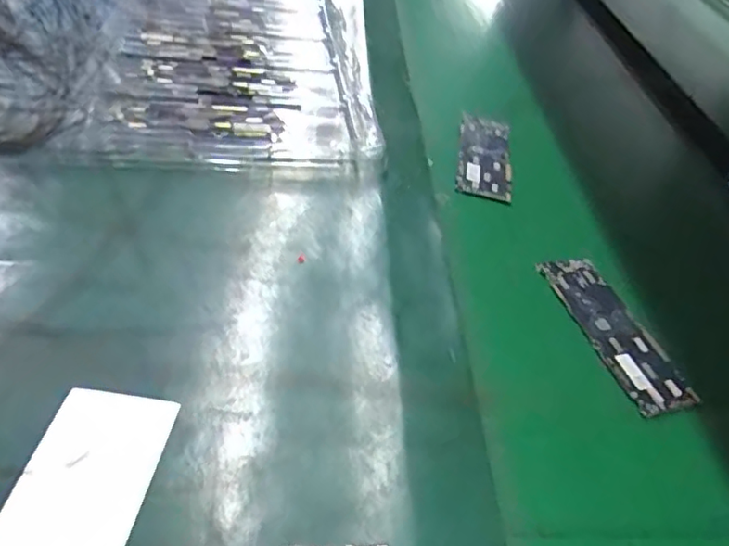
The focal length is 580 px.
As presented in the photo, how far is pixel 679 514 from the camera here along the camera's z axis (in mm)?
267

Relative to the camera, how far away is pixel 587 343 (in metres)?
0.348

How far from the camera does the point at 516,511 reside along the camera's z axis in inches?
9.88

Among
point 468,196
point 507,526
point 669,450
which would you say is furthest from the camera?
point 468,196

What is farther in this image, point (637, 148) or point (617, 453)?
point (637, 148)

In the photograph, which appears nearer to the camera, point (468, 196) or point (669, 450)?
point (669, 450)

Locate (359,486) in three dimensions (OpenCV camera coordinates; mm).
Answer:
(-2, 97, 260)

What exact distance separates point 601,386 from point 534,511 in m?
0.101

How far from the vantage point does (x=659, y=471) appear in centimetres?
28.6

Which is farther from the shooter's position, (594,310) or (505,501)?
(594,310)

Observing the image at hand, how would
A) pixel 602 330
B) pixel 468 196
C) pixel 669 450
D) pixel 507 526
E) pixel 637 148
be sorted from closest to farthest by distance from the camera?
pixel 507 526 → pixel 669 450 → pixel 602 330 → pixel 468 196 → pixel 637 148

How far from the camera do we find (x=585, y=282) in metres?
0.387

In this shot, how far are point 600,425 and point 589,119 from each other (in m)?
0.615

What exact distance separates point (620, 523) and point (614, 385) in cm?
8.7

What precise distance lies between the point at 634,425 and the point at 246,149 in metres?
0.308

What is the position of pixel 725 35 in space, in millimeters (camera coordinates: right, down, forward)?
(661, -434, 1048)

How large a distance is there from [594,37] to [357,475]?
742 millimetres

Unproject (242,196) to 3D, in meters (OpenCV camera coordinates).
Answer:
(-0.085, -0.053, 0.423)

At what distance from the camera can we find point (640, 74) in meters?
0.755

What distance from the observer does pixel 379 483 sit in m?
0.261

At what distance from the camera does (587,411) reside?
30.6cm

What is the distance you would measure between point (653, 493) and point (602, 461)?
0.028 metres

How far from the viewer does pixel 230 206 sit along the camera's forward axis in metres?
0.423
